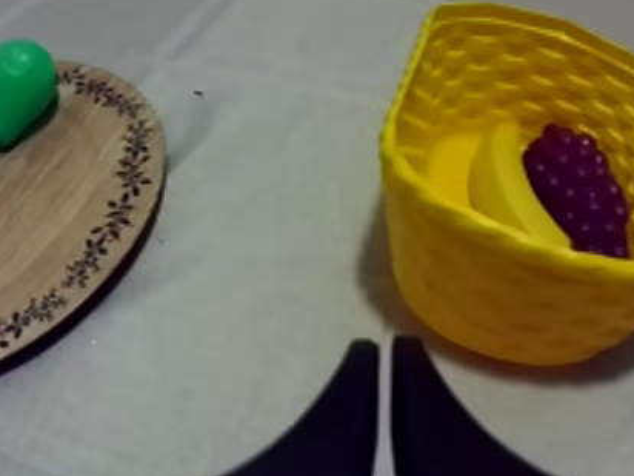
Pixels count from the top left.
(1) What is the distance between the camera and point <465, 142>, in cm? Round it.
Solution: Approx. 42cm
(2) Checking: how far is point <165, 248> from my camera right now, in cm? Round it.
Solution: Approx. 35cm
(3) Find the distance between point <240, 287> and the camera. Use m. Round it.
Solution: Approx. 0.33m
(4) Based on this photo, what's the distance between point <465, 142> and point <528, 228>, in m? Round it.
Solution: Approx. 0.10m
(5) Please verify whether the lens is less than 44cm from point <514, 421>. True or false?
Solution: True
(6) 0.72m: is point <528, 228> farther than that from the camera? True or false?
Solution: False
